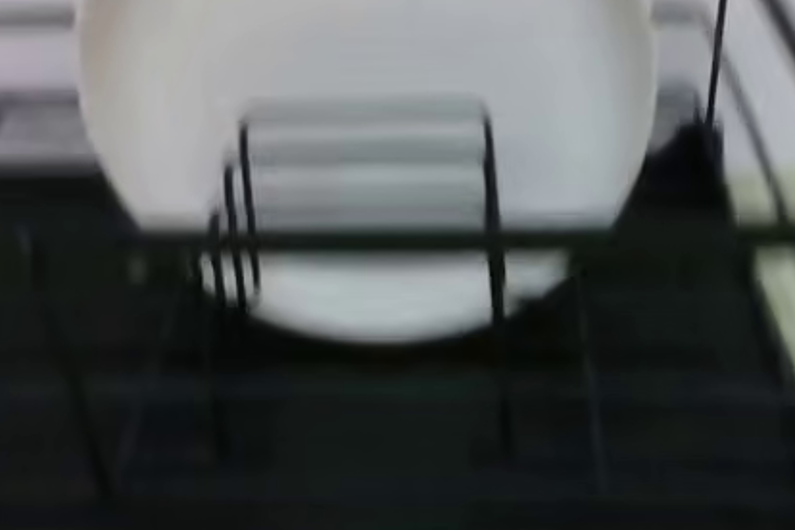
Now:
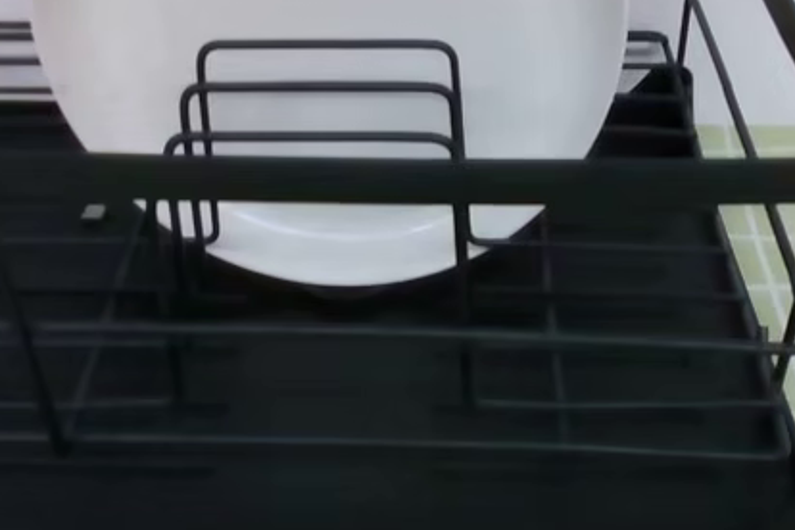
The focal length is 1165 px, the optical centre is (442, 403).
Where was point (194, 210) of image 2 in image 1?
[238, 275]
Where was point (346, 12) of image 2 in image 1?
[383, 79]
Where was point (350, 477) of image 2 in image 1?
[390, 518]
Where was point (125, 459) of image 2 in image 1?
[172, 504]
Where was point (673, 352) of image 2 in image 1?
[708, 395]
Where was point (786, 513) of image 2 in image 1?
out of view
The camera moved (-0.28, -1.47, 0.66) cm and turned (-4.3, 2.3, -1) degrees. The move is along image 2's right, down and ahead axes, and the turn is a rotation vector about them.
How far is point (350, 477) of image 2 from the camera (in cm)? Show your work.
In image 1: (390, 518)
Lens distortion: small
Corrected for the turn = (390, 518) rotated by (4.3, -2.3, 1) degrees = (342, 429)
Parallax in y = 429 - 477 = -48 px
Pixels from centre = 429 - 403 = 26 px
Depth = (focal length * move down - pixels from centre * move ahead) / parallax = (1165 * (-1.47) - 26 * 0.66) / (-48) = (-1712.55 - 17.16) / (-48) = -1729.71 / (-48) = 36.0 cm
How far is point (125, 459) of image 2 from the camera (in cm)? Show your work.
In image 1: (172, 504)
Lens distortion: small
Corrected for the turn = (172, 504) rotated by (4.3, -2.3, 1) degrees = (122, 412)
Parallax in y = 412 - 459 = -47 px
Pixels from centre = 412 - 403 = 9 px
Depth = (focal length * move down - pixels from centre * move ahead) / parallax = (1165 * (-1.47) - 9 * 0.66) / (-47) = (-1712.55 - 5.94) / (-47) = -1718.49 / (-47) = 36.6 cm
